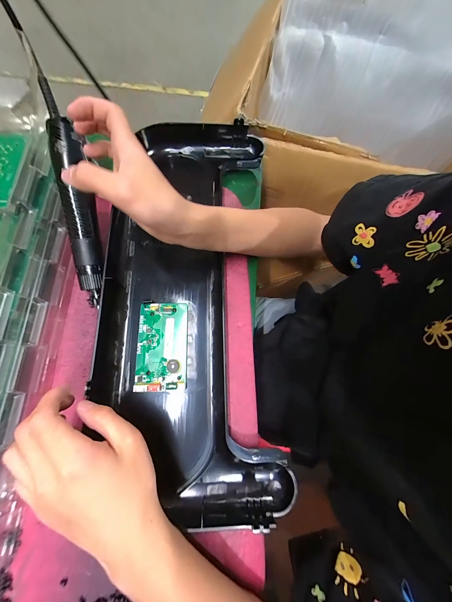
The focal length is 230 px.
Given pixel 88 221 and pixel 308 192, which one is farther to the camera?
pixel 308 192

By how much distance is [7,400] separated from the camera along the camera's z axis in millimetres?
237

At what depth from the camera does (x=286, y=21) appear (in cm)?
50.2

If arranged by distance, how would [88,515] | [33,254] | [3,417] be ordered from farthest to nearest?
[33,254] > [3,417] > [88,515]

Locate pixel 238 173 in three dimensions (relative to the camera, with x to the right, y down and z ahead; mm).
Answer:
(20, -208, 378)

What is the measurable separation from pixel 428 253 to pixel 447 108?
0.58 m

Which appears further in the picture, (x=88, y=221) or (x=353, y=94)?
(x=353, y=94)

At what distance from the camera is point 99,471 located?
0.17 m

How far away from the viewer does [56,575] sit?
22.9cm

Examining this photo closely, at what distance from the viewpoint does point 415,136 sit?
22.90 inches

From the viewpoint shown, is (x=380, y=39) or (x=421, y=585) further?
(x=380, y=39)

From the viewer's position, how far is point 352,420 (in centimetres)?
32.4

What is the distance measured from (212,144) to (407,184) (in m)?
0.28

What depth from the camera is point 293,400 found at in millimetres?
399

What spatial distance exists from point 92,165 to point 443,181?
332 mm

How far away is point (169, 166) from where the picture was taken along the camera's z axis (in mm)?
368

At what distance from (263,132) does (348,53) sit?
0.36m

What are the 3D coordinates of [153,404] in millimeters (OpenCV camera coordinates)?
(-86, 123, 276)

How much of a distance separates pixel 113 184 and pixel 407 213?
29.0 cm

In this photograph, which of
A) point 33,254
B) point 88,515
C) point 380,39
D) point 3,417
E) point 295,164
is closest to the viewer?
point 88,515

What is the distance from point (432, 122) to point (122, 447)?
0.87m

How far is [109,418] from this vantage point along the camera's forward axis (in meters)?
0.20

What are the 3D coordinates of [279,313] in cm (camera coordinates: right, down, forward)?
(12.2, 2.9, 52.7)
